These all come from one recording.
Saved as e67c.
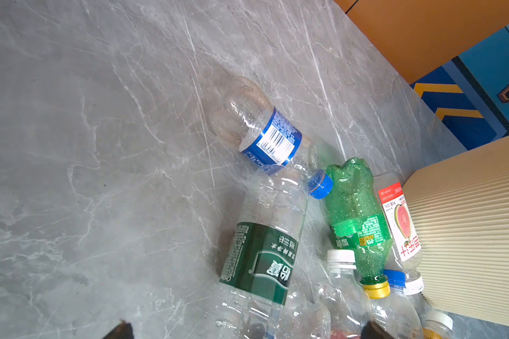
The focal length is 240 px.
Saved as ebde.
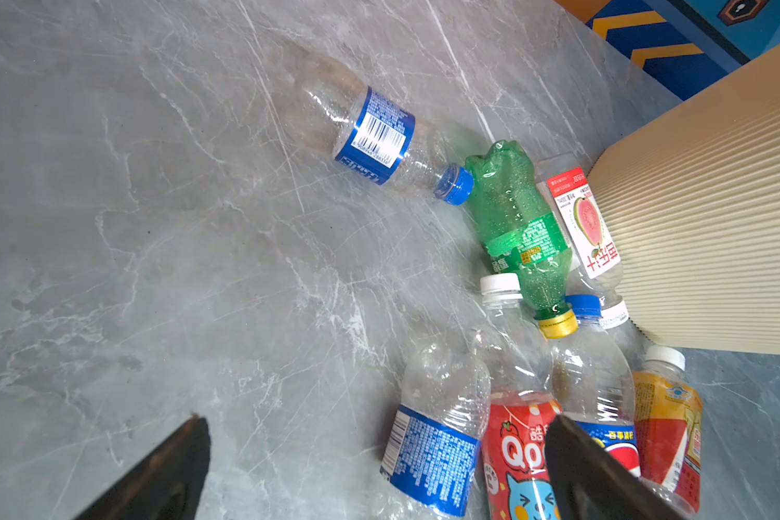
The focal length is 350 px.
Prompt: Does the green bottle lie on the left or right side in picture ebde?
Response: Right.

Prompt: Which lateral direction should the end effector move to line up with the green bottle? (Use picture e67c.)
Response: Right.

